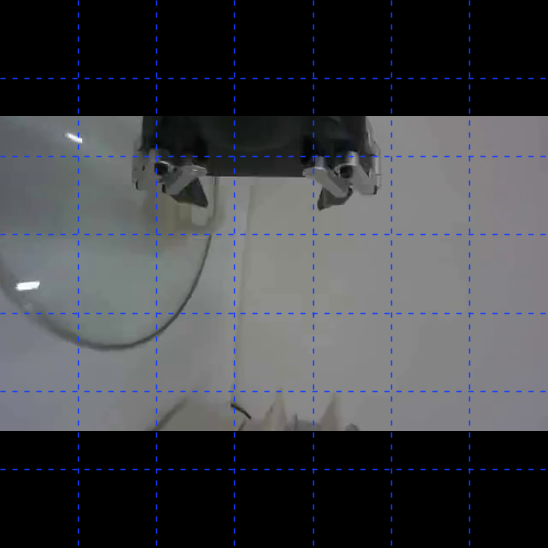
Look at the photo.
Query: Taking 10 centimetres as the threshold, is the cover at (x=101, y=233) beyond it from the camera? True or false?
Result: true
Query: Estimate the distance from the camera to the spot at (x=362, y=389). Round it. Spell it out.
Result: fifty-seven centimetres
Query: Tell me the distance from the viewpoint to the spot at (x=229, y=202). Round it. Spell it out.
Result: forty-eight centimetres
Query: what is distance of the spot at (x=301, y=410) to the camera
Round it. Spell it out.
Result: fifty-eight centimetres
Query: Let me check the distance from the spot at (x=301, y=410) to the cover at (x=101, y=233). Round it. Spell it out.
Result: fifty-two centimetres
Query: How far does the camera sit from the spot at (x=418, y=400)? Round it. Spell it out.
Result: fifty-six centimetres
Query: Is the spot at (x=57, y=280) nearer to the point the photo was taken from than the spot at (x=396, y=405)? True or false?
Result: true
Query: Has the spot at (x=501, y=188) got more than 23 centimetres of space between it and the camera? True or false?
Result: true
